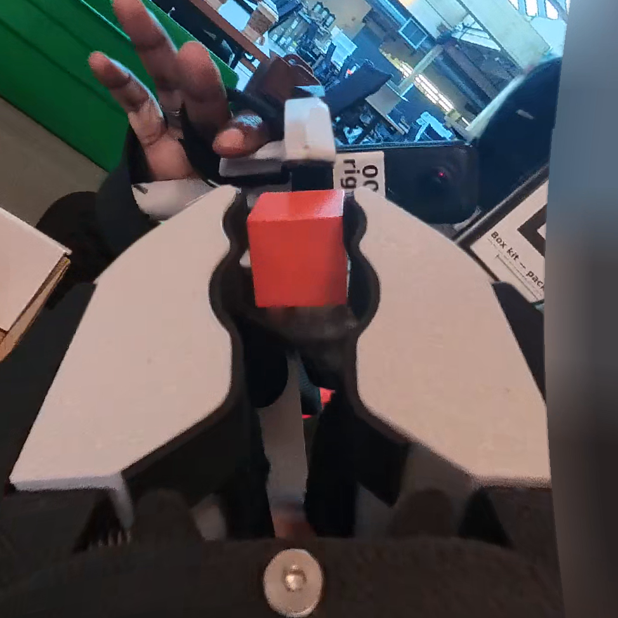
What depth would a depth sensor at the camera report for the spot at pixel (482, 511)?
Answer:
The camera is separated from the spot at pixel (482, 511) by 2.6 inches.
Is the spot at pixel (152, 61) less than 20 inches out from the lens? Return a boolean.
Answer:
true
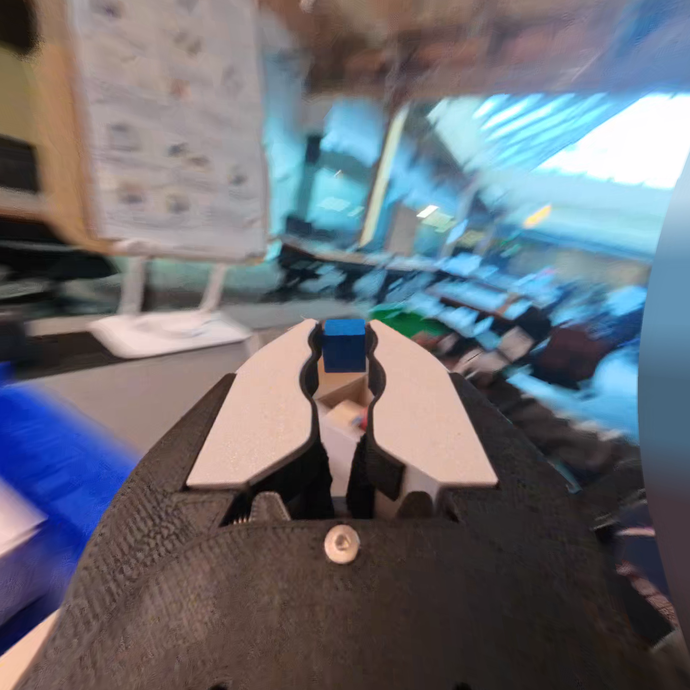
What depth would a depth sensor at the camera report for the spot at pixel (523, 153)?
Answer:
The camera is separated from the spot at pixel (523, 153) by 170.7 inches.
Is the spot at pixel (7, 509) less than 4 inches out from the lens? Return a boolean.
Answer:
false
